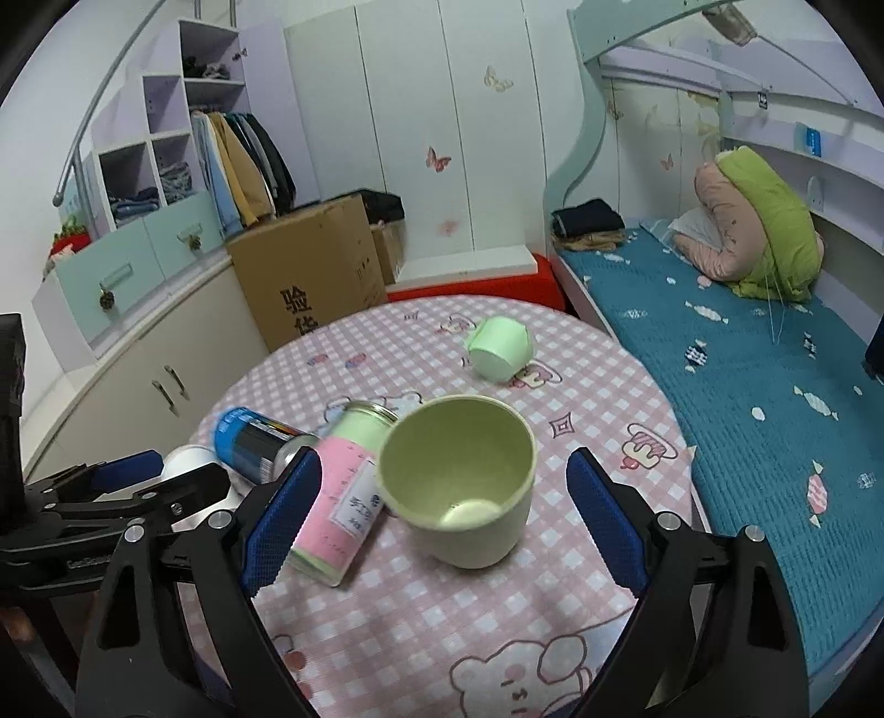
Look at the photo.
**If a depth map placed the beige cup @ column 456, row 464 at the distance where the small green cup @ column 501, row 347 really is, would the mapped distance for the beige cup @ column 456, row 464 be too high or too low?**
too high

**Sorting objects by depth in ascending order, with depth measured from the camera, which comes first, the small green cup @ column 501, row 347 or the beige cup @ column 456, row 464?**
the beige cup

**After rotating the image 180 degrees, would the small green cup @ column 501, row 347 be shown higher than the beige cup @ column 456, row 464?**
no

